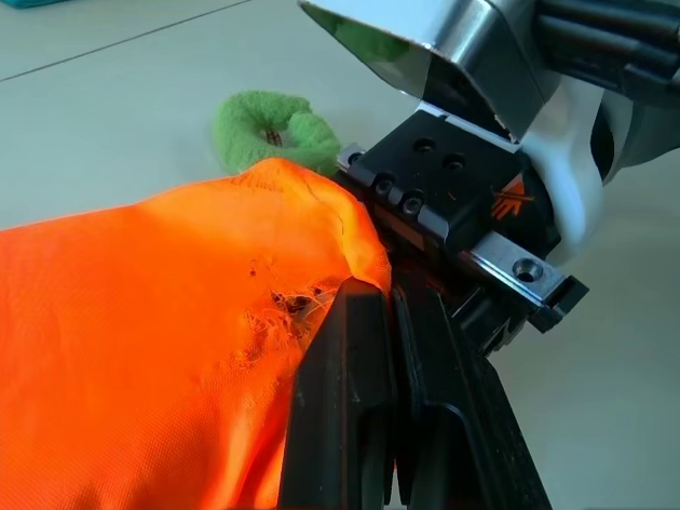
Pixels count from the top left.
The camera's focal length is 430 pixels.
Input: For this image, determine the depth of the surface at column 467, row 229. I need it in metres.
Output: About 0.103 m.
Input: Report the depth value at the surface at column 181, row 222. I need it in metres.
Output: About 0.124 m.
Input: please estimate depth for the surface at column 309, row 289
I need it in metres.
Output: About 0.108 m.
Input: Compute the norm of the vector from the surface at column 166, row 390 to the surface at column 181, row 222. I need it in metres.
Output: About 0.052 m.
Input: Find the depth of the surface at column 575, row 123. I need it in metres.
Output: About 0.095 m.
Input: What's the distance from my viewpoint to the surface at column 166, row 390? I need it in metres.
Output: About 0.091 m.
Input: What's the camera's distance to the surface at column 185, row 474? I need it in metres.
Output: About 0.083 m.
